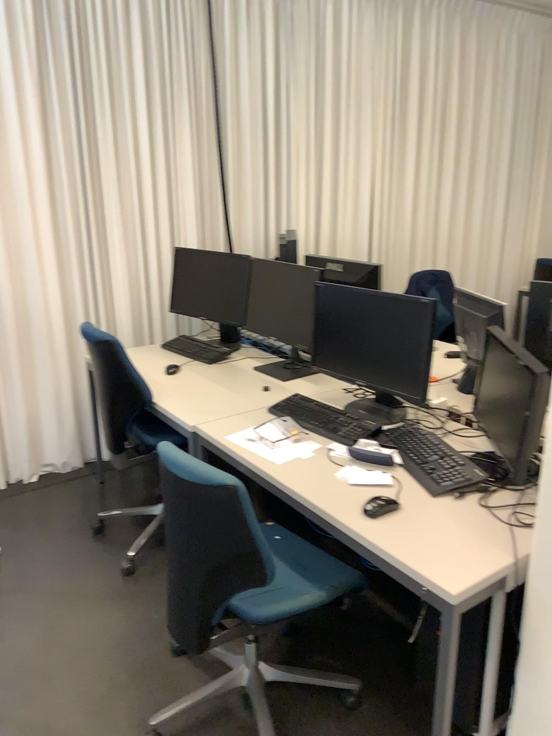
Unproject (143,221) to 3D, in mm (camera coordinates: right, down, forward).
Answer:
(-743, -785, 3463)

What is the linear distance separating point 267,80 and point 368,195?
1084 mm

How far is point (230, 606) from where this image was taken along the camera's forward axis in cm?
175

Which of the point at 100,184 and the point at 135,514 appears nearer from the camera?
the point at 135,514

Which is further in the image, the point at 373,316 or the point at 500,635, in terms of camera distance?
the point at 373,316

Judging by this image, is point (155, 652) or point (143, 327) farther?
point (143, 327)

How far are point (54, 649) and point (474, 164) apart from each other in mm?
4447

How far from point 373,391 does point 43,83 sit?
2.22 m

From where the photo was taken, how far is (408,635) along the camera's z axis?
211 cm

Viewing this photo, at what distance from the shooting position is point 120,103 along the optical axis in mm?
3242

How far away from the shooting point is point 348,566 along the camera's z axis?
2.05 m

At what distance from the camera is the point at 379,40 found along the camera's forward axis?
161 inches

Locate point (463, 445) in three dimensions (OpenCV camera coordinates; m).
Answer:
(0.63, 0.29, 2.04)

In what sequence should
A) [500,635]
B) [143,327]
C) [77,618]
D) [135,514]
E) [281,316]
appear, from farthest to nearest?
[143,327] → [135,514] → [281,316] → [77,618] → [500,635]

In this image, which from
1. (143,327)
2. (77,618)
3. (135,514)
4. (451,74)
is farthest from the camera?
(451,74)

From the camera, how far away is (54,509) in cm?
310

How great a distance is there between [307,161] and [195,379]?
192 centimetres

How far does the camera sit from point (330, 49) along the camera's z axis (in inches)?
153

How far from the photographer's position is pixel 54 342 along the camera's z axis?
3.32 m

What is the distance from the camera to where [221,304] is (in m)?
3.13

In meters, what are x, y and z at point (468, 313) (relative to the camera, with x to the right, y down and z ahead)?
(0.80, -0.19, 2.51)

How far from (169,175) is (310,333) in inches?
61.3

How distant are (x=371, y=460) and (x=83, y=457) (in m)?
2.16
